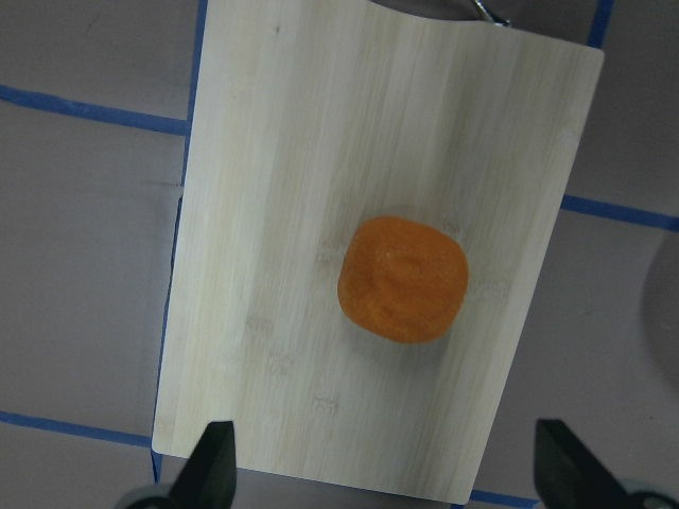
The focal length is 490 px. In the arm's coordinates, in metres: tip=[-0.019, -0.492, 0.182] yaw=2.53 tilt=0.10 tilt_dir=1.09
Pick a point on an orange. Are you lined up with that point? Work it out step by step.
Orange: at (403, 278)
Spot straight below the gripper: (363, 316)
Error right in the image ≈ 0.022 m
Error up in the image ≈ 0.023 m
Image right, in the arm's axes = (cos(yaw), sin(yaw)) = (cos(2.53), sin(2.53)) = (-0.819, 0.574)
Image up, in the arm's axes = (-sin(yaw), cos(yaw)) = (-0.574, -0.819)
Move = error right · image right + error up · image up = 0.022 · (-0.819, 0.574) + 0.023 · (-0.574, -0.819) = (-0.031, -0.006) m
New position = tip + move = (-0.019, -0.492) + (-0.031, -0.006) = (-0.050, -0.498) m
Length of the move = √((-0.031)² + (-0.006)²) = 0.032 m
Lined up (within 0.02 m)? 0.032 ≥ 0.02, so no
